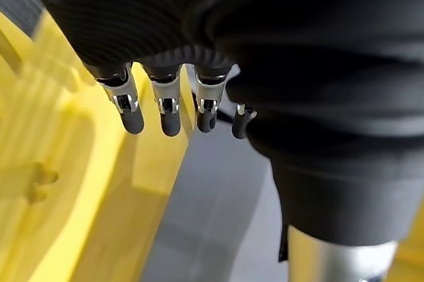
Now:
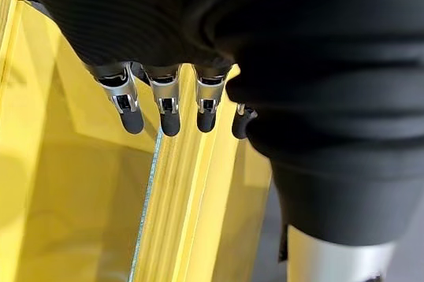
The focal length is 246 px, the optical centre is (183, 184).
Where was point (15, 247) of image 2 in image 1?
out of view
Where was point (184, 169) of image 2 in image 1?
[30, 138]
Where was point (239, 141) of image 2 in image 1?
[125, 130]
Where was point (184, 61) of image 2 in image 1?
on the gripper
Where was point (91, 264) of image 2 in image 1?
out of view
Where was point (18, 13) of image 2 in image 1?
out of view
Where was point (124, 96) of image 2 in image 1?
on the gripper
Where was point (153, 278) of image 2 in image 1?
out of view
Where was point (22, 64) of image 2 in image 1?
out of view
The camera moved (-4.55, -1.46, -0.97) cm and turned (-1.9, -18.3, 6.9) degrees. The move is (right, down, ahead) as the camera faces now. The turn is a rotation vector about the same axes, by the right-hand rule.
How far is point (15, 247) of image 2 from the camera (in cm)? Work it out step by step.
Match in image 1: out of view, so can't triangulate
Depth by eye ≈ 34.5 cm
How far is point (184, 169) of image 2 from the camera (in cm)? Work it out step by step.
Match in image 1: (30, 138)
Lens distortion: small
Without the rotation = (30, 138) rotated by (1.9, 18.3, -6.9) degrees = (119, 148)
Shift in x = 119 - 184 = -65 px
Pixels from centre = 119 - 183 = -64 px
Depth = (focal length × move right - pixels from centre × move ahead) / shift = (246 × (-4.55) - (-64) × (-0.97)) / (-65) = (-1119.3 - 62.08) / (-65) = -1181.38 / (-65) = 18.2 cm
